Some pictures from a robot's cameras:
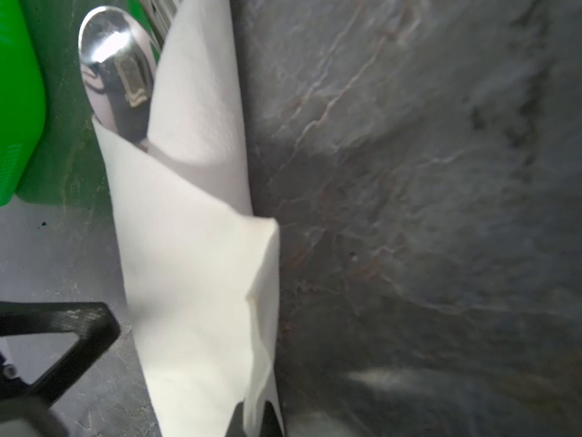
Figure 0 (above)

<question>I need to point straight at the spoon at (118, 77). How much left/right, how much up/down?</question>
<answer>left by 0.047 meters, up by 0.090 meters</answer>
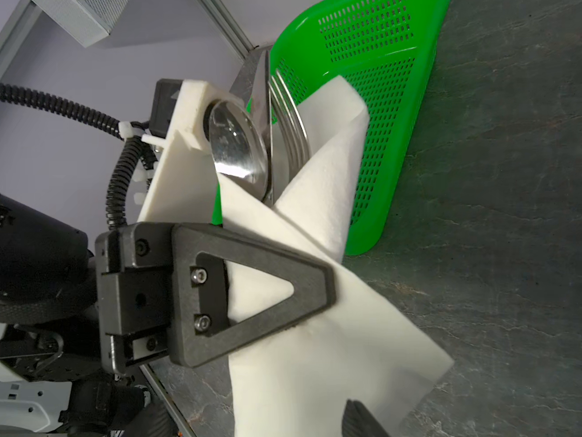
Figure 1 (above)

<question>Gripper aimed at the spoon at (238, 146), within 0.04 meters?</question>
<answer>no</answer>
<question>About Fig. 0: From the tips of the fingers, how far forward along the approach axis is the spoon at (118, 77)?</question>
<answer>0.060 meters</answer>
